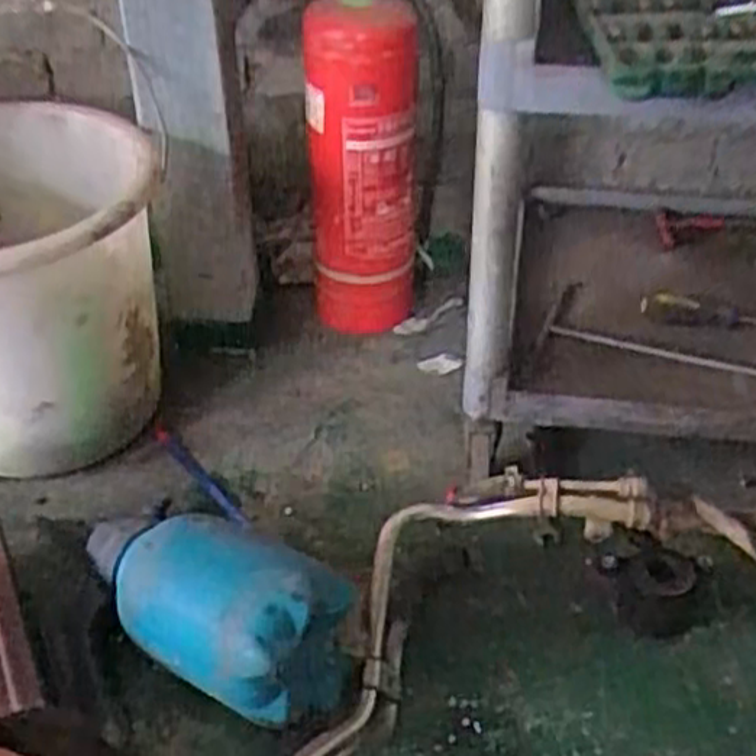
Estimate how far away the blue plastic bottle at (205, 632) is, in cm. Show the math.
Edge pixels: (88, 542), (345, 671)
True size ≈ 23.6 cm
Size in pixels = √((345 − 88)² + (671 − 542)²) = 288 px
Focal length ≈ 980 px
Distance = focal length × true size ÷ size in pixels = 980 × 23.6 ÷ 288 = 80.3 cm
